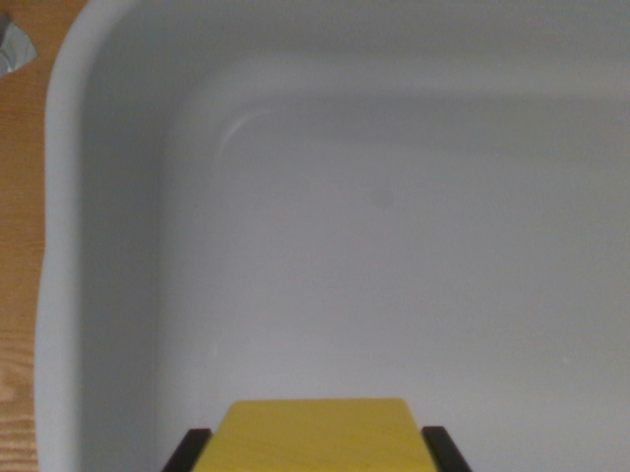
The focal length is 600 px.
Who's farther from the camera here, pixel 380,362 or the white bin located at 107,246?
Answer: Pixel 380,362.
